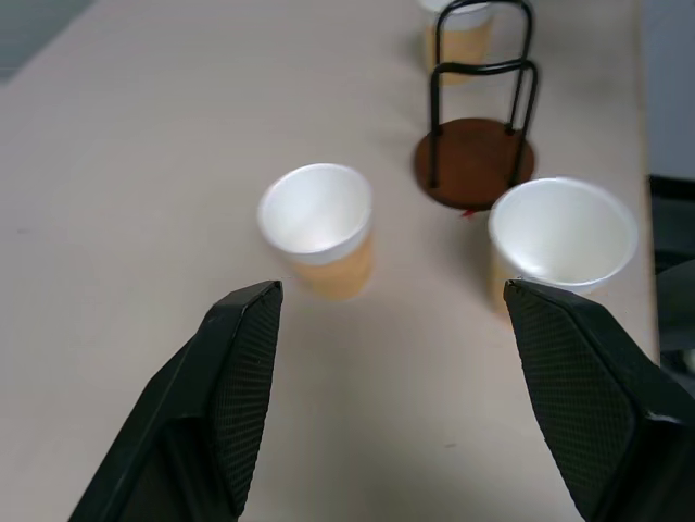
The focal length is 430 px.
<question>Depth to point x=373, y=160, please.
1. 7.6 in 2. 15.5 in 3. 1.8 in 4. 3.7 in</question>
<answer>2</answer>
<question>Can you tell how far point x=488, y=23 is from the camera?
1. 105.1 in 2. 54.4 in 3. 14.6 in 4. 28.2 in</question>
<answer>3</answer>
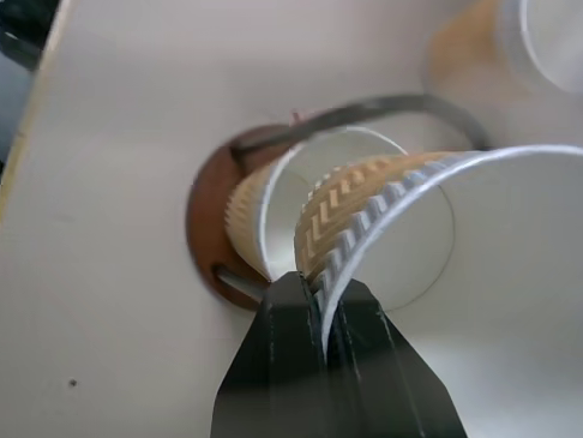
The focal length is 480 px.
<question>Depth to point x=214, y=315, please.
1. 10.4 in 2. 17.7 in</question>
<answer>1</answer>
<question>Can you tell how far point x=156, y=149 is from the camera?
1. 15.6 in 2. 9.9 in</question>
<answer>2</answer>
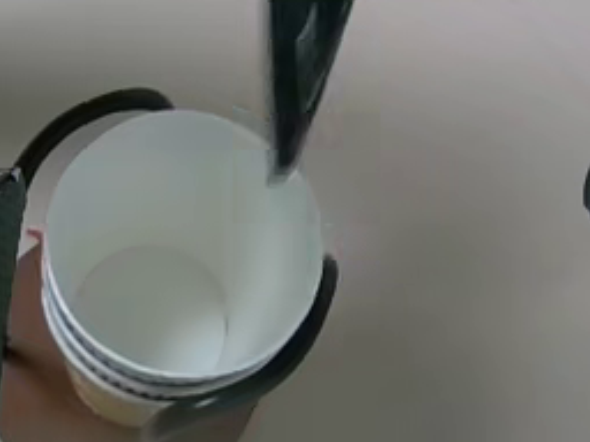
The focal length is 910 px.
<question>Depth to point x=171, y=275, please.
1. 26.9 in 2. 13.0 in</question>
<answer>2</answer>
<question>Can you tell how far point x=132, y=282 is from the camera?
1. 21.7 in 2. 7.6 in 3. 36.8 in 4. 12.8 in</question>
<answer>4</answer>
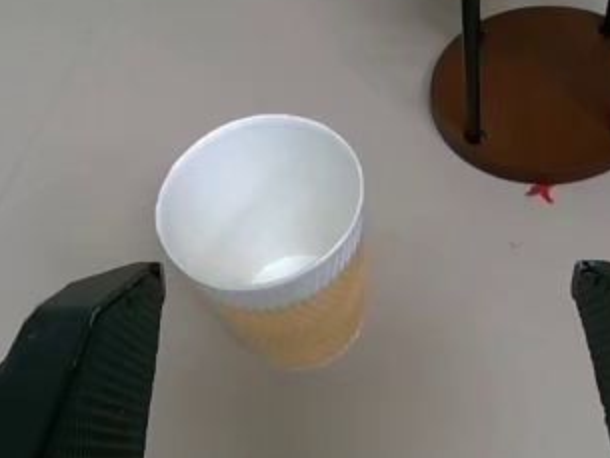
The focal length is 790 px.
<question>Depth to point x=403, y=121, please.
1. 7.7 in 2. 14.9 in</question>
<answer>2</answer>
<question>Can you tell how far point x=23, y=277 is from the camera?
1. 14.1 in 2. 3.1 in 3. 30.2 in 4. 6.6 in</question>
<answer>1</answer>
